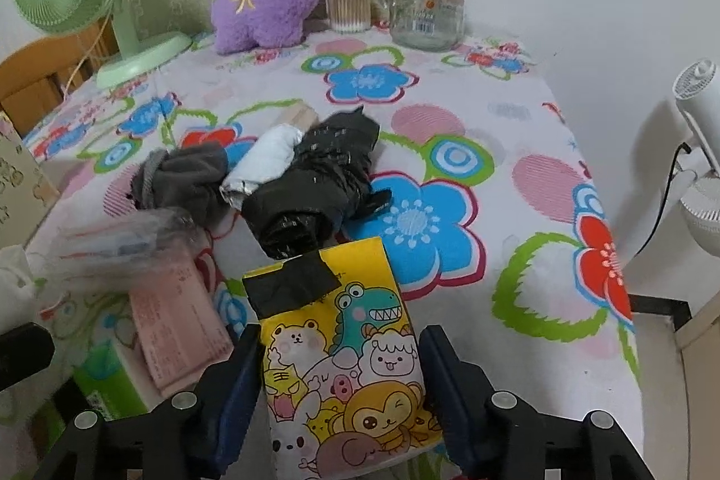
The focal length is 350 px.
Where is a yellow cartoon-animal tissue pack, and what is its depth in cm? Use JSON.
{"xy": [344, 381], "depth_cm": 9.2}
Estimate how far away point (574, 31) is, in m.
0.350
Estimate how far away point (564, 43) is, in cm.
37.1
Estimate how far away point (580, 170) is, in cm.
19.8
